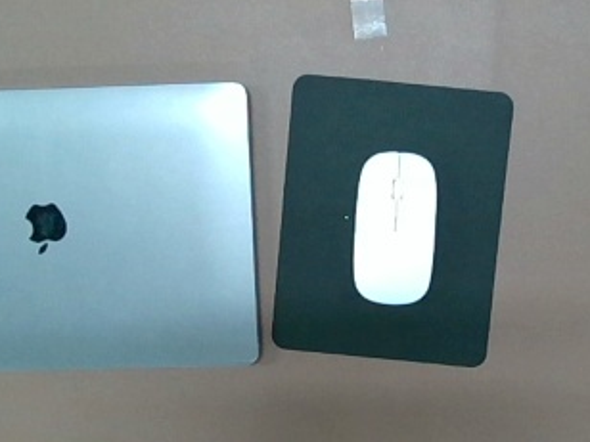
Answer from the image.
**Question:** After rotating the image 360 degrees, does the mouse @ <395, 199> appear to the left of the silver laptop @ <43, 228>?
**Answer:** no

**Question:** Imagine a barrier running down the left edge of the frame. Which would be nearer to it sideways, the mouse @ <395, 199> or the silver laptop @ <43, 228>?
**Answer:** the silver laptop

